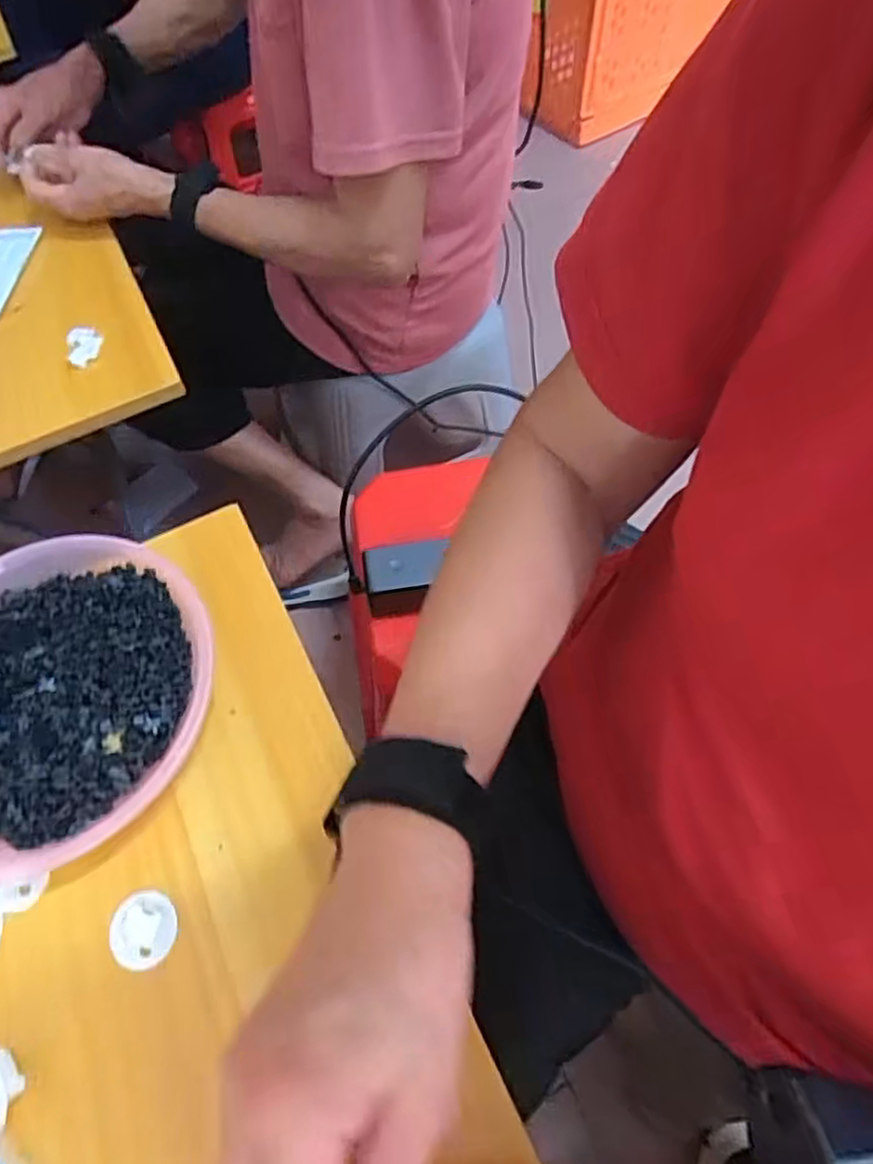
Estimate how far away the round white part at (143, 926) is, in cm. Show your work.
Opposite edges: (143, 890), (143, 972)
Physical span ~ 4.1 cm
Apparent span = 972 - 890 = 82 px
Focal length ~ 720 px
Depth = focal length * physical span / apparent span = 720 * 4.1 / 82 = 36.0 cm
